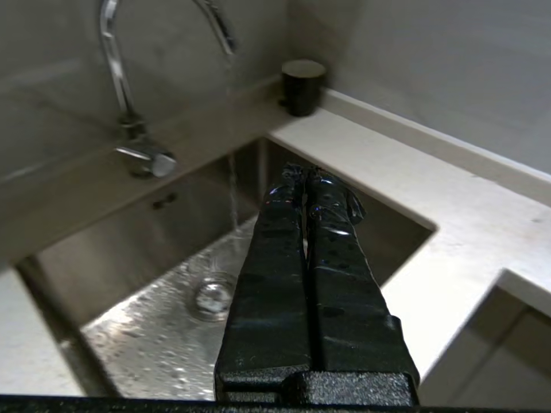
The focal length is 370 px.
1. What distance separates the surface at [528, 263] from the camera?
The camera is 525 mm from the surface at [528, 263].
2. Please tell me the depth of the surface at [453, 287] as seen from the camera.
It's about 492 mm away.
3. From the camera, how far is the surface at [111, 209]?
The depth is 608 mm.
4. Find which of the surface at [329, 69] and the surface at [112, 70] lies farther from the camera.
The surface at [329, 69] is further.
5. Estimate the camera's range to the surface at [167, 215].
Looks like 692 mm.
